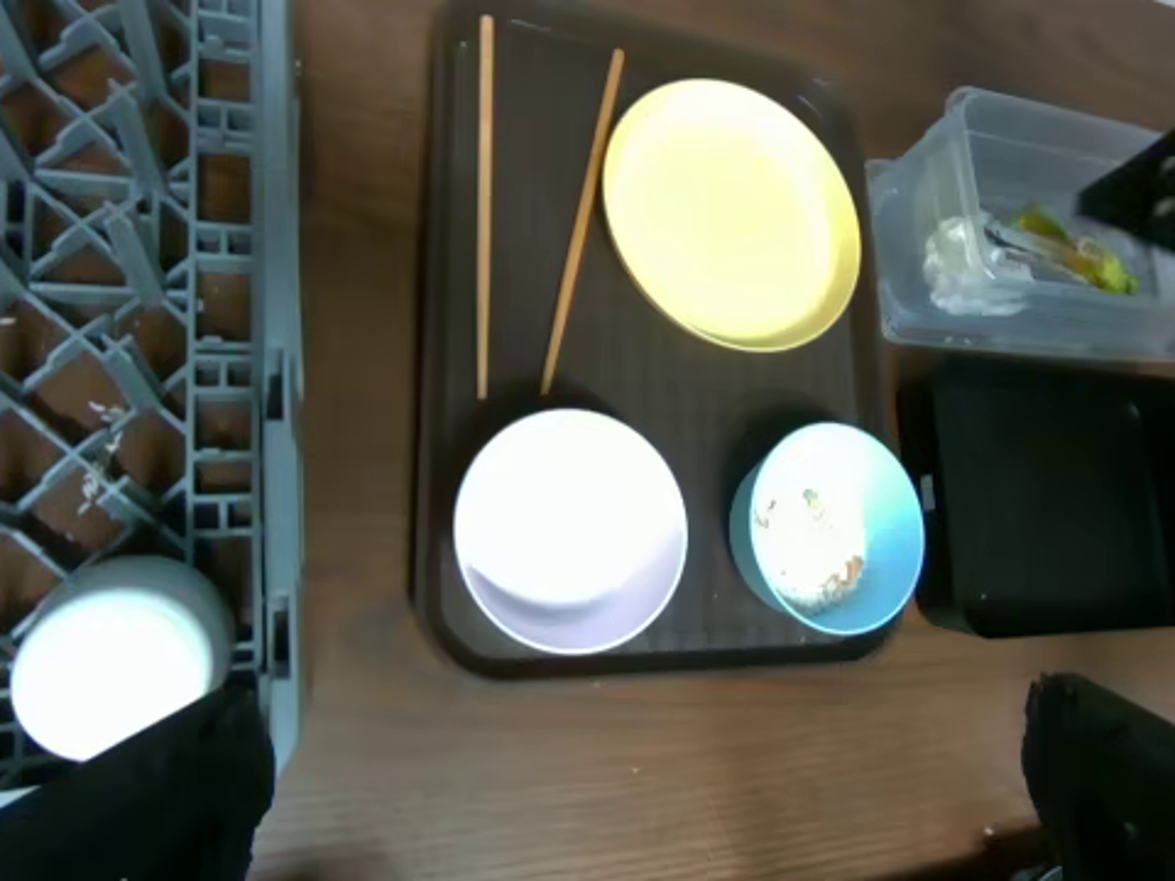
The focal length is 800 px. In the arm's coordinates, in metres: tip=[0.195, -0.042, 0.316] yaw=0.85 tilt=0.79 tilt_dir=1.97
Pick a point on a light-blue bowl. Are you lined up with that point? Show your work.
Light-blue bowl: at (828, 461)
Where the gripper would land if lowered straight down: (364, 655)
Error right in the picture ~ 0.260 m
Error up in the picture ~ 0.116 m
Picture right, in the arm's axes = (cos(yaw), sin(yaw)) = (cos(0.85), sin(0.85)) = (0.660, 0.751)
Picture up, in the arm's axes = (-sin(yaw), cos(yaw)) = (-0.751, 0.660)
Move = error right * picture right + error up * picture up = 0.260 * (0.660, 0.751) + 0.116 * (-0.751, 0.660) = (0.084, 0.272) m
Goal = tip + move = (0.195, -0.042) + (0.084, 0.272) = (0.279, 0.230) m
Distance to move = sqrt(0.084**2 + 0.272**2) = 0.285 m
Lined up (within 0.02 m)? 0.285 >= 0.02, so no
